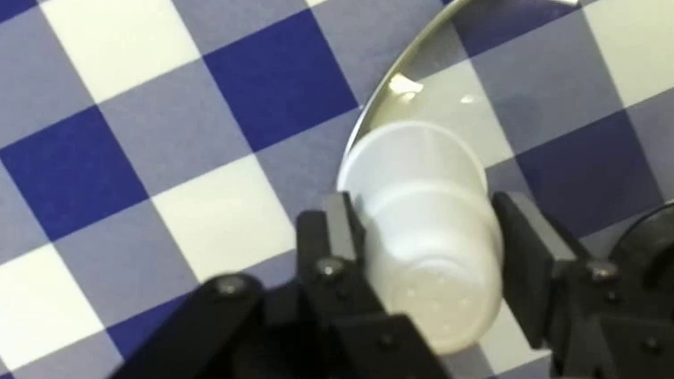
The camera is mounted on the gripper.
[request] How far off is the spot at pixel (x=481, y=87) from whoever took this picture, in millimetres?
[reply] 246 mm
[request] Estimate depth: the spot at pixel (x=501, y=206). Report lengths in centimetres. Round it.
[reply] 17 cm
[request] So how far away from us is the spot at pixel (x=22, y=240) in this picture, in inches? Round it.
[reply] 10 in
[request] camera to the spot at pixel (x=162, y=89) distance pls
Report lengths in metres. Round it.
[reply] 0.25 m
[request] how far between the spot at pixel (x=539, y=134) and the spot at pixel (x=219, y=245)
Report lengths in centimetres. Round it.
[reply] 13 cm
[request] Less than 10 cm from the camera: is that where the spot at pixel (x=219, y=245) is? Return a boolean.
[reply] false
